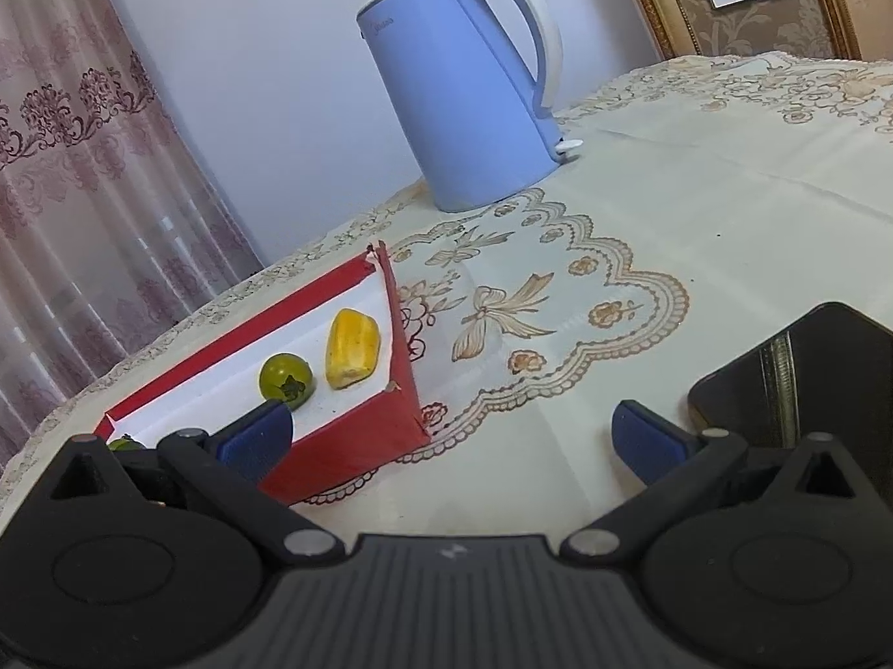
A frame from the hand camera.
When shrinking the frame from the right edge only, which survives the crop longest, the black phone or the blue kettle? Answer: the blue kettle
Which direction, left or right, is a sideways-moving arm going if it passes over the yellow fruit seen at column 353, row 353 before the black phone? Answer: right
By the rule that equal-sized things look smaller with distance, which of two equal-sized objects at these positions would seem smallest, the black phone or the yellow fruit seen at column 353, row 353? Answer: the yellow fruit
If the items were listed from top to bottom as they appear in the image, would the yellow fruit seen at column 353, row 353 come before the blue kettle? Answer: no
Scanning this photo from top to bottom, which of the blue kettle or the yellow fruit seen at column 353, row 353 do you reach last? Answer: the yellow fruit
